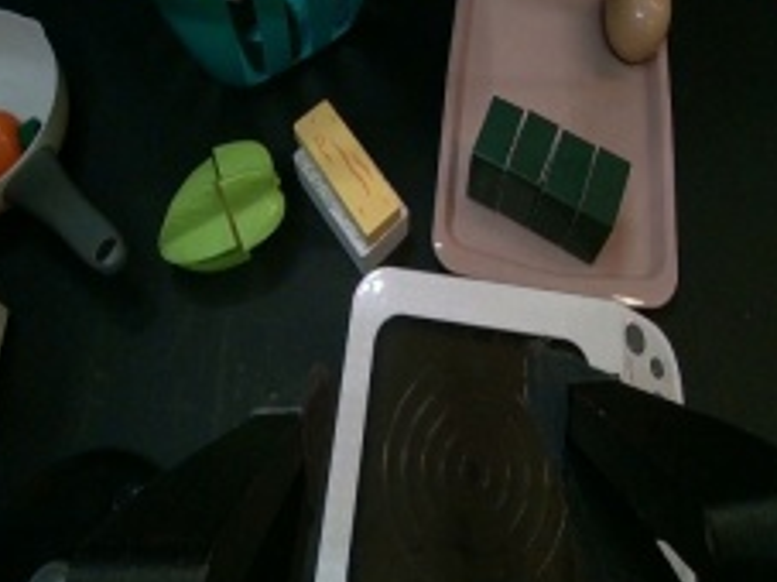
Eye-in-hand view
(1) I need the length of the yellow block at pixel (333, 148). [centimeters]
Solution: The longest visible dimension of the yellow block at pixel (333, 148) is 7.4 centimeters.
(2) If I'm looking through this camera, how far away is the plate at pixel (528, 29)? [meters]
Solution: The plate at pixel (528, 29) has a depth from the camera of 0.374 meters.
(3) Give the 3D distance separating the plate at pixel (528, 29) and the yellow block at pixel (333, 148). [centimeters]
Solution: Measured point to point, the plate at pixel (528, 29) and the yellow block at pixel (333, 148) are 16.2 centimeters apart.
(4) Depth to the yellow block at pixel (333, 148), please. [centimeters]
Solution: In camera coordinates, the yellow block at pixel (333, 148) has a depth of 30.6 centimeters.
